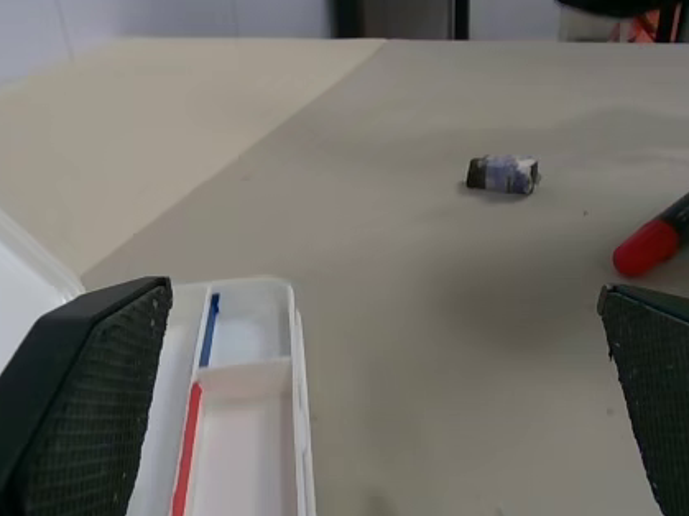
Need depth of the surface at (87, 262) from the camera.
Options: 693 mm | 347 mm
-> 347 mm
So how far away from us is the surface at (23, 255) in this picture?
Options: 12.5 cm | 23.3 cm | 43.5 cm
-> 23.3 cm
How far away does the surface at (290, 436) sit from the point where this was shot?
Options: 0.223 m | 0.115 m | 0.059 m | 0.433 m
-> 0.223 m
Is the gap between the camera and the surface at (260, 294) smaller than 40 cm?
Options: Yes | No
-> Yes
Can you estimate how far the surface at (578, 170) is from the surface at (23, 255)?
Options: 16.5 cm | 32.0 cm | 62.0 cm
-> 32.0 cm
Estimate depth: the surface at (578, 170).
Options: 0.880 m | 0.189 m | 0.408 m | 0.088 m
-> 0.408 m
